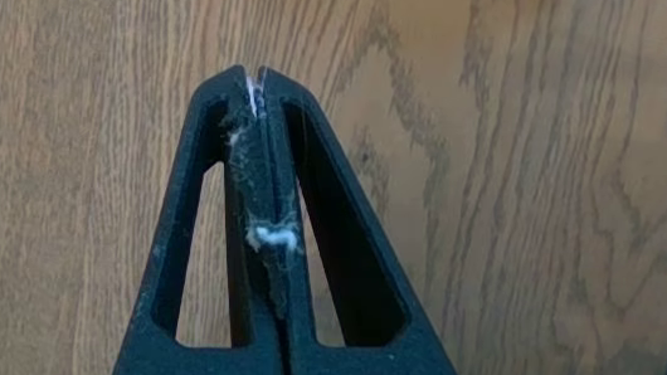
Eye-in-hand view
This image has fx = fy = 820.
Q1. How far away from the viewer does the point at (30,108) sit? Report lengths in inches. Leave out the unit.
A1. 17.5

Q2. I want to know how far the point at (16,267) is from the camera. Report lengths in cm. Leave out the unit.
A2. 49.1

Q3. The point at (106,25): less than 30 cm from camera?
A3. no

